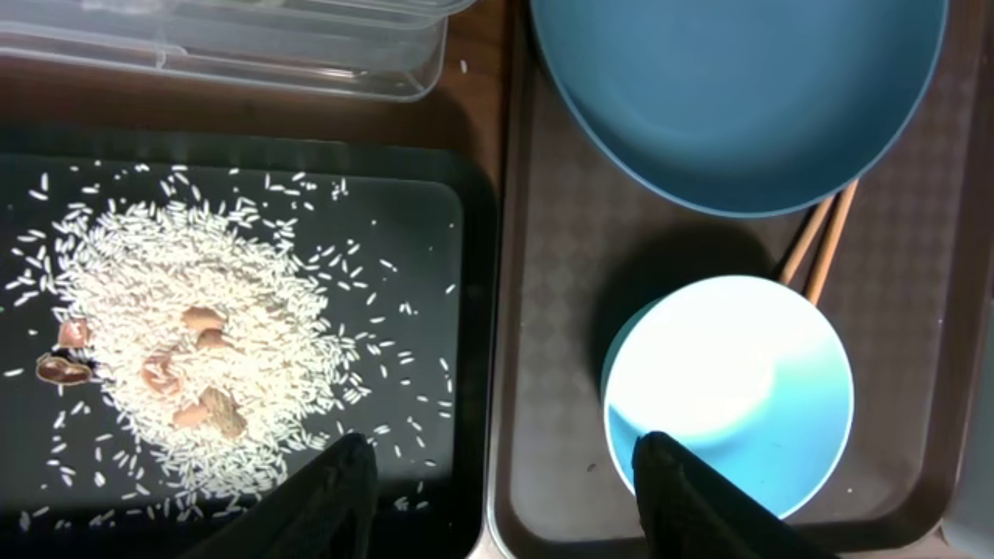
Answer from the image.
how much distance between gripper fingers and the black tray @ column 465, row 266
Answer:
Measured from the fingertips, the black tray @ column 465, row 266 is 6.3 in away.
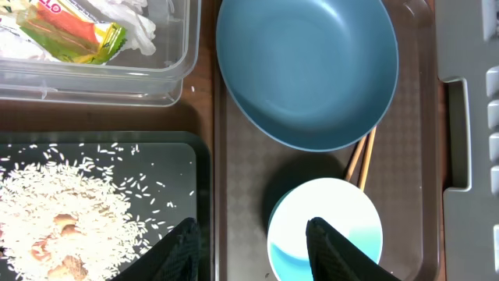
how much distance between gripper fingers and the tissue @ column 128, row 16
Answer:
Measured from the fingertips, the tissue @ column 128, row 16 is 7.6 in away.
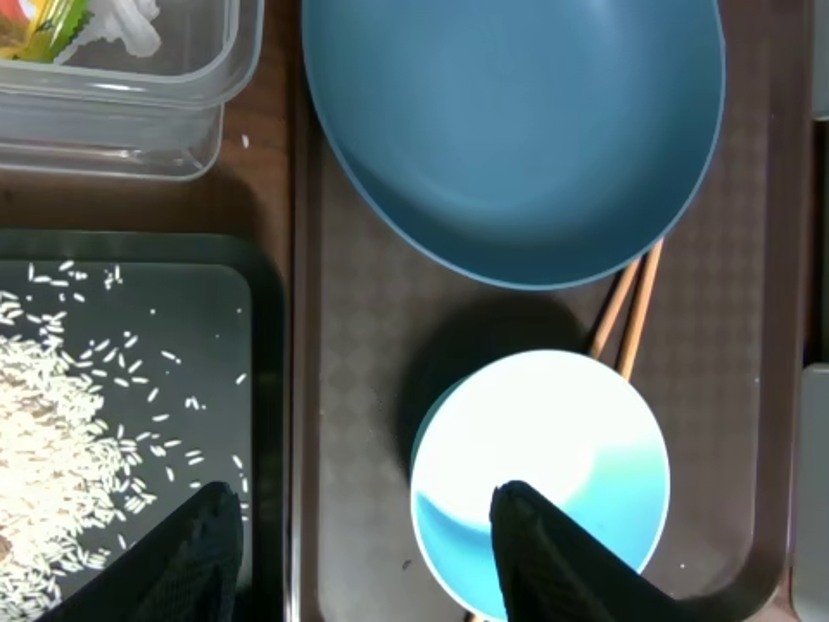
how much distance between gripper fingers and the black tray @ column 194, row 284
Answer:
Measured from the fingertips, the black tray @ column 194, row 284 is 6.8 in away.
